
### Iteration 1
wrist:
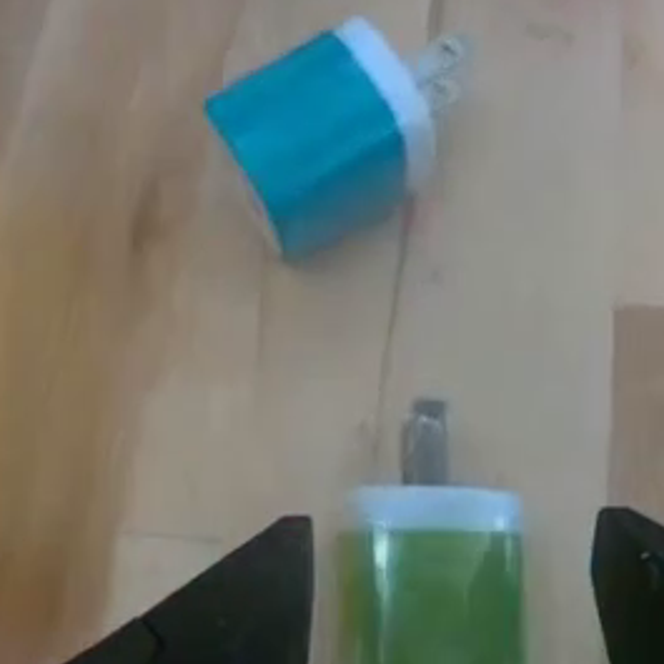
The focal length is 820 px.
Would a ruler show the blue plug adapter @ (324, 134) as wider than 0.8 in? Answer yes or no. yes

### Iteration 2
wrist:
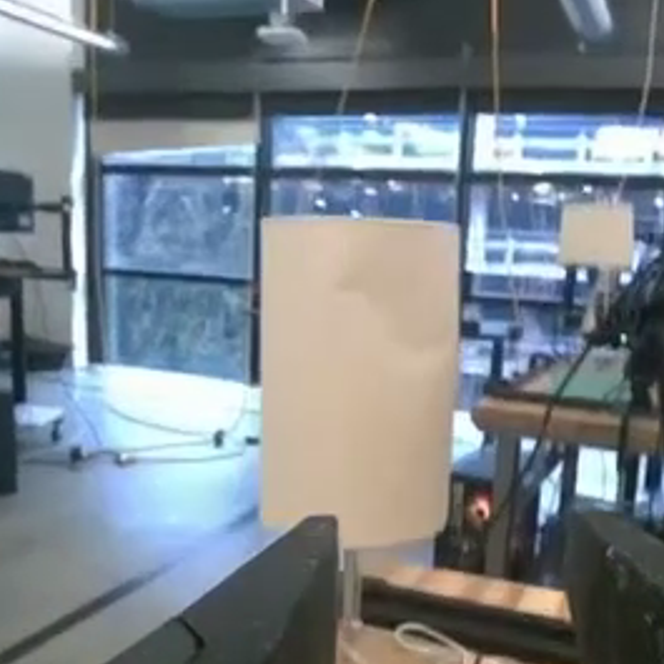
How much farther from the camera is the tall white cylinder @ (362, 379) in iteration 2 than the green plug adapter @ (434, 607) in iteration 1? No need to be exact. 19 in
